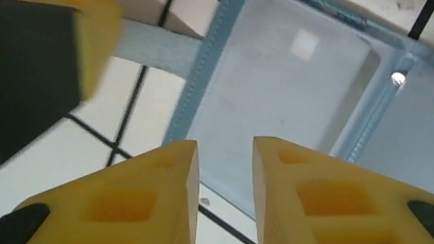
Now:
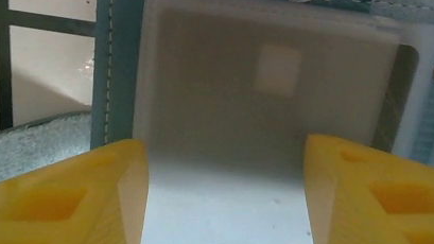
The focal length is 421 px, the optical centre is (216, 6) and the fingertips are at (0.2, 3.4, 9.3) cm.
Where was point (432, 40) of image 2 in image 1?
[390, 56]
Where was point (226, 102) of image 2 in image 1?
[272, 53]
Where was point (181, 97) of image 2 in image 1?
[251, 44]
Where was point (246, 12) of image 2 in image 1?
[297, 8]
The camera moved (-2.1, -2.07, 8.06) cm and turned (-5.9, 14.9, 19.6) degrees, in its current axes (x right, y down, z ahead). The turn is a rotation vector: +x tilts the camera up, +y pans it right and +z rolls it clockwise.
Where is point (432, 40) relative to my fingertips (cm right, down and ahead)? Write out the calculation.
Same point in image 1: (390, 56)
Lens distortion: small
Without the rotation = (390, 56) rotated by (5.9, -14.9, -19.6) degrees = (273, -28)
Disparity in x = 273 - 432 = -159 px
Pixels from centre = 273 - 216 = 57 px
Depth = (focal length * move right - pixels from centre * move ahead) / disparity = (421 * (-2.1) - 57 * 8.06) / (-159) = (-884.1 - 459.42) / (-159) = -1343.52 / (-159) = 8.4 cm
Right of the camera = (x - centre x) * depth / focal length = (432 - 216) * 8.4 / 421 = 4.3 cm
Down from the camera = (y - centre y) * depth / focal length = (40 - 6) * 8.4 / 421 = 0.7 cm
Offset = (right, down, depth) - fingertips = (4.3, 0.7, 8.4) - (0.2, 3.4, 9.3) = (4.1, -2.7, -0.9) cm
Would closing now pinch that exact spot? no
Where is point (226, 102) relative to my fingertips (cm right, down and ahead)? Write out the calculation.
Same point in image 1: (272, 53)
Lens distortion: small
Without the rotation = (272, 53) rotated by (5.9, -14.9, -19.6) degrees = (169, 7)
Disparity in y = 7 - 102 = -95 px
Pixels from centre = 7 - 6 = 1 px
Depth = (focal length * move down - pixels from centre * move ahead) / disparity = (421 * (-2.07) - 1 * 8.06) / (-95) = (-871.47 - 8.06) / (-95) = -879.53 / (-95) = 9.3 cm
Right of the camera = (x - centre x) * depth / focal length = (226 - 216) * 9.3 / 421 = 0.2 cm
Down from the camera = (y - centre y) * depth / focal length = (102 - 6) * 9.3 / 421 = 2.1 cm
Offset = (right, down, depth) - fingertips = (0.2, 2.1, 9.3) - (0.2, 3.4, 9.3) = (0.0, -1.3, 0.0) cm
Would closing now pinch that exact spot? maybe
